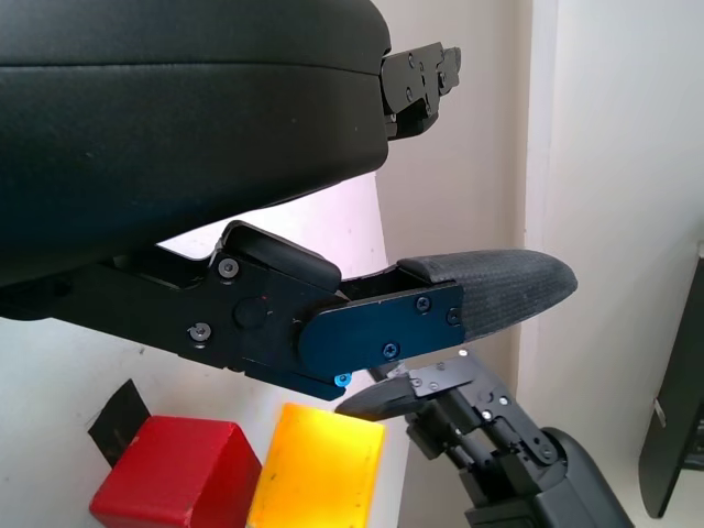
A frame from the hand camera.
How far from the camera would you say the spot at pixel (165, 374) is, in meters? It's about 0.186 m away.
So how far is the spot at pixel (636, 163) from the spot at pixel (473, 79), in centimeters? Close to 21.4 cm.
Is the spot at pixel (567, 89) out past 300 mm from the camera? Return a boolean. true
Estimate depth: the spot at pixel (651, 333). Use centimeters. Its depth is about 59.4 cm.
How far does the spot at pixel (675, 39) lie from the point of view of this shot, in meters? Close to 0.440 m.
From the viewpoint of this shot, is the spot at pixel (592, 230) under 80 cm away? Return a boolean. true
